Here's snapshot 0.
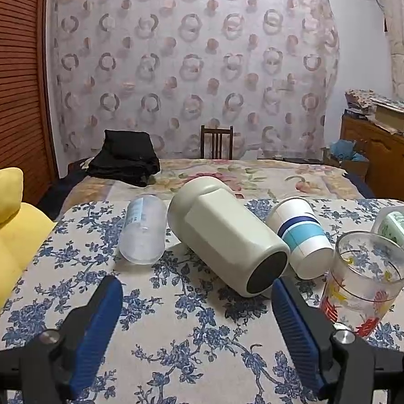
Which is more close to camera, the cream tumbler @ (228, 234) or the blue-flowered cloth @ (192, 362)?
The blue-flowered cloth.
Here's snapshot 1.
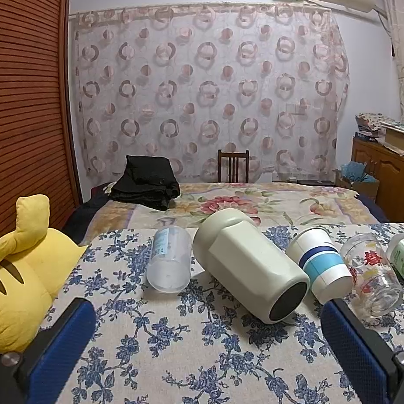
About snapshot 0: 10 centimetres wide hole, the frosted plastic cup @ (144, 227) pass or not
Yes.
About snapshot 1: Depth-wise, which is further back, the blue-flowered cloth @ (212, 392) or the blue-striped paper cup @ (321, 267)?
The blue-striped paper cup.
